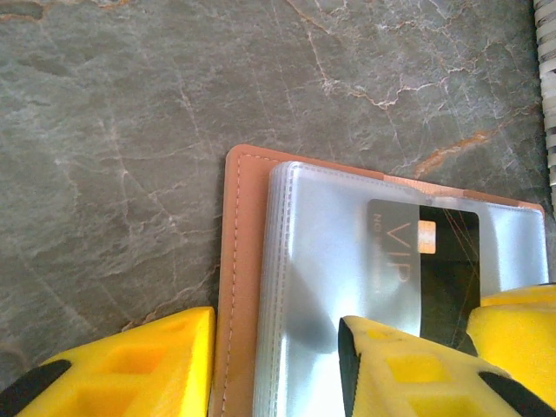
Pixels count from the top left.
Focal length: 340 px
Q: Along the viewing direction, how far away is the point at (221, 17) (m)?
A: 0.10 m
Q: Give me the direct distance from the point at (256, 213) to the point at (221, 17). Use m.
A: 0.06 m
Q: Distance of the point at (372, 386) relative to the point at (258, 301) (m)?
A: 0.04 m
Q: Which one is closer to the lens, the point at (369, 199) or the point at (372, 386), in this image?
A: The point at (372, 386)
